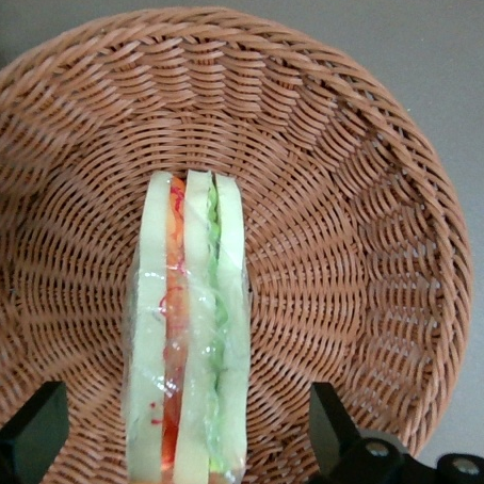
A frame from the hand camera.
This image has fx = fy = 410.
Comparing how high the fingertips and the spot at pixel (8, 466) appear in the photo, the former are higher.
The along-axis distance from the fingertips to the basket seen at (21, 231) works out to 3.8 inches.
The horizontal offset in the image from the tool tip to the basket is 4.3 inches left.
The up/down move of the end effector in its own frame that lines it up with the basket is 2.1 inches up.
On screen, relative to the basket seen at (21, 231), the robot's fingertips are lower.
